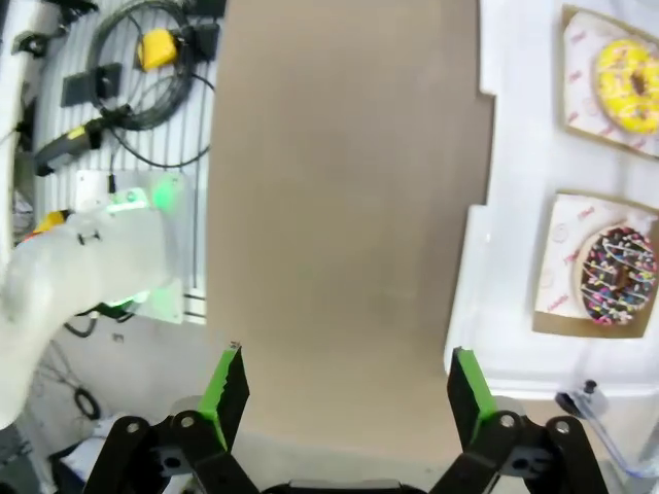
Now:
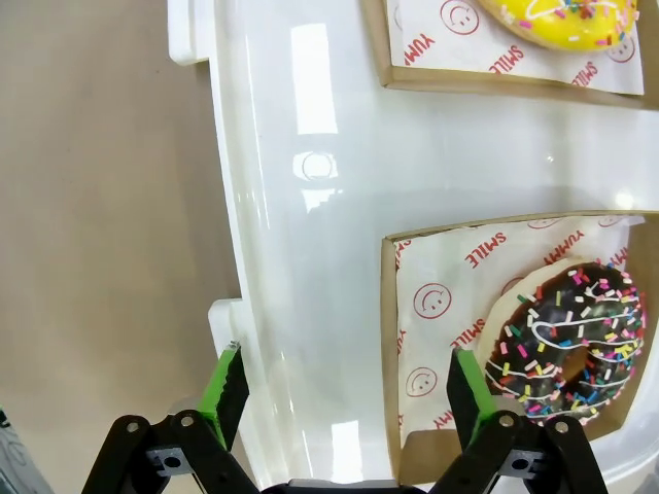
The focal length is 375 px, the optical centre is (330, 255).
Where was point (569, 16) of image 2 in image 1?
[637, 118]
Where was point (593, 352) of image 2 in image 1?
[629, 274]
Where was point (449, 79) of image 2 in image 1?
[583, 134]
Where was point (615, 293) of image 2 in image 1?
[640, 242]
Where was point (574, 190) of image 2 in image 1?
[626, 197]
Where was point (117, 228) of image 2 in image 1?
[409, 159]
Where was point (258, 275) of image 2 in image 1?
[491, 199]
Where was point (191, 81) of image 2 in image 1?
[471, 98]
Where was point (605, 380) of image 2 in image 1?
[636, 290]
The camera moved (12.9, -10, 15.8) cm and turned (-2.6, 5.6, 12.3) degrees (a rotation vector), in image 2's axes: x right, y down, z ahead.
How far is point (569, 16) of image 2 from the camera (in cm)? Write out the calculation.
Same point in image 1: (637, 118)
Lens distortion: too large to triangulate
Depth ≈ 10.3 cm
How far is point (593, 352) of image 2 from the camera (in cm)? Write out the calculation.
Same point in image 1: (629, 274)
Lens distortion: too large to triangulate
Depth ≈ 14.1 cm
